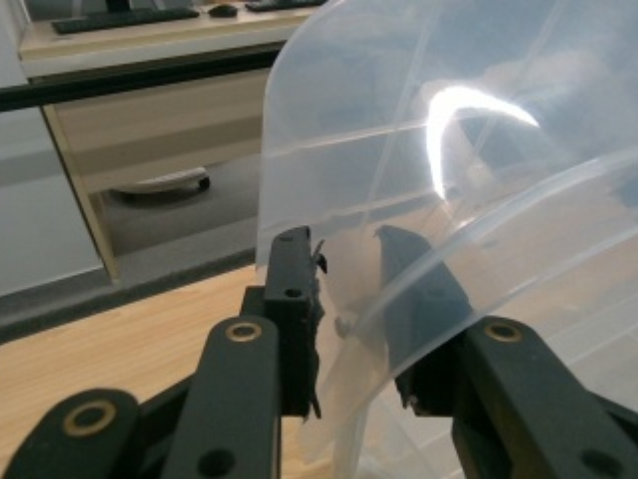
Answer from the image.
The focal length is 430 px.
> depth of point <188, 146>
Report lengths in cm. Return JSON.
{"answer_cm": 139}
> distance from camera to point <42, 218>? Report lengths in cm. Return JSON.
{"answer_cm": 124}
> How much distance separates the camera from point <66, 392>? Report lengths in cm. Return JSON.
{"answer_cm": 37}
